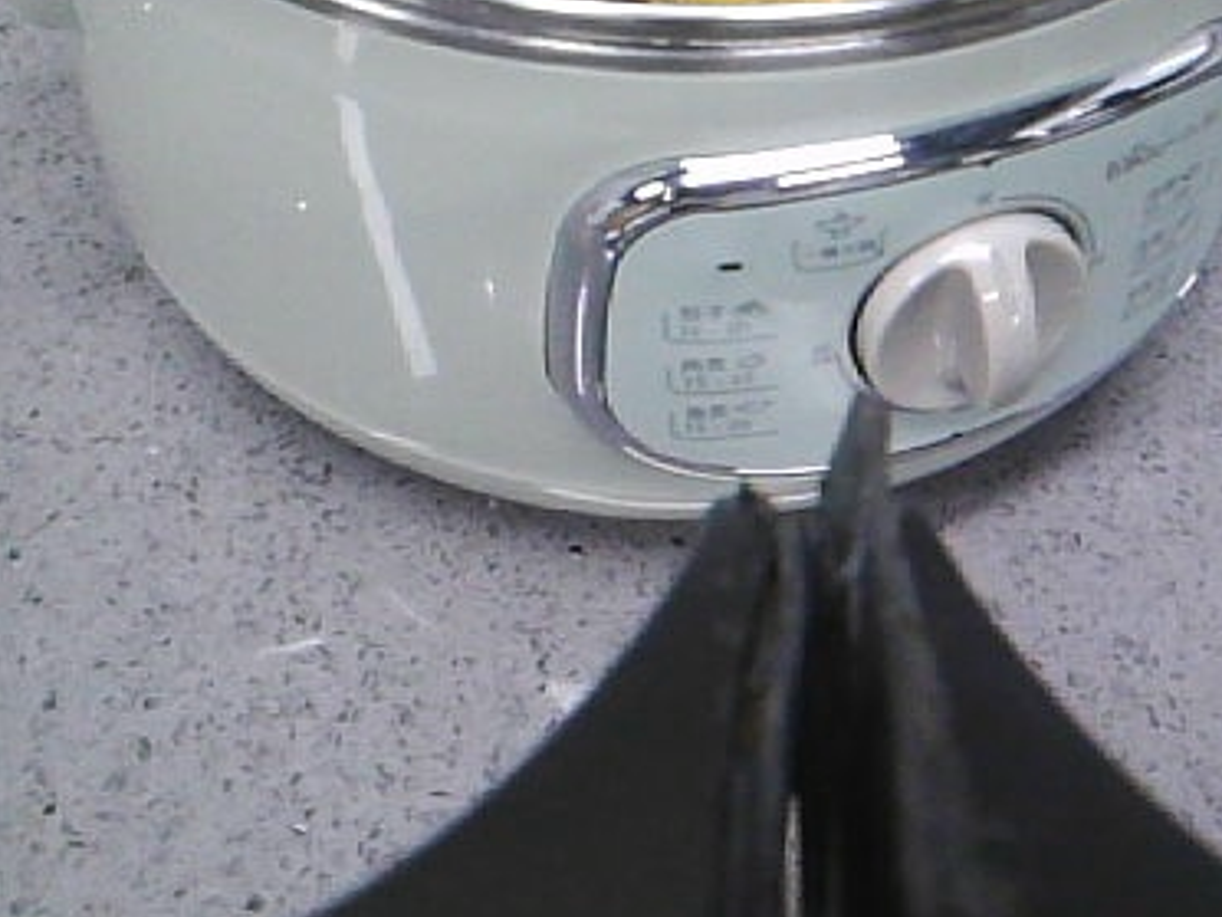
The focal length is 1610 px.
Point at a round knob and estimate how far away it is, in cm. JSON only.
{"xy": [957, 327], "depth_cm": 24.6}
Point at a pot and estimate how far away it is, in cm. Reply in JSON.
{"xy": [579, 251], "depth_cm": 23.2}
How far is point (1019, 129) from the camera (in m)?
0.231
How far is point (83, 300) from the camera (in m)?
0.344
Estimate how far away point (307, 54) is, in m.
0.221
